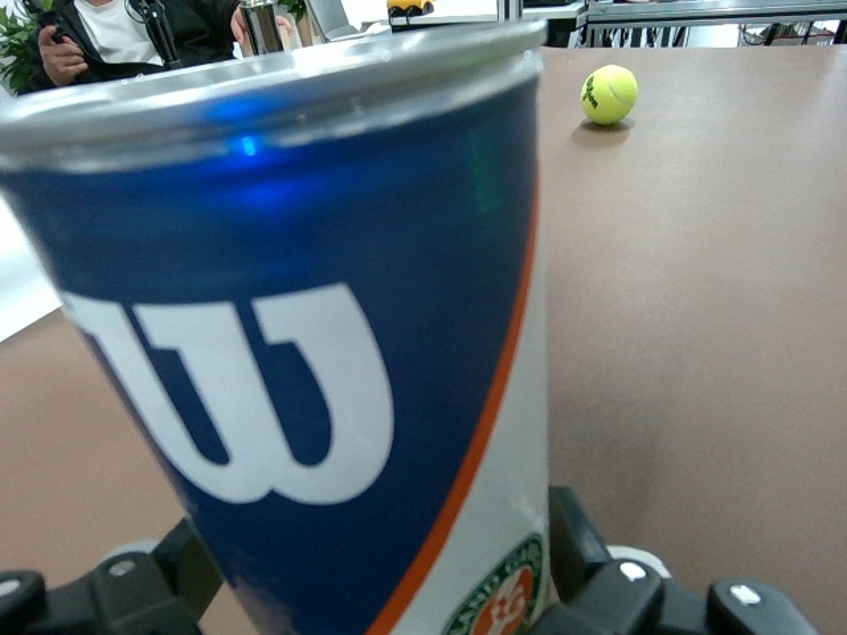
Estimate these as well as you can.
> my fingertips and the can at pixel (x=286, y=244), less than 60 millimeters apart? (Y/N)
N
